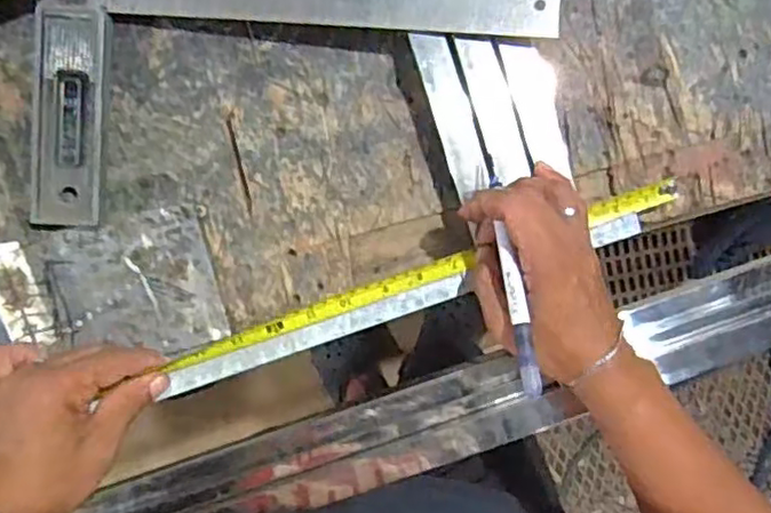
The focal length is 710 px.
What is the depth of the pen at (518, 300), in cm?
45.0
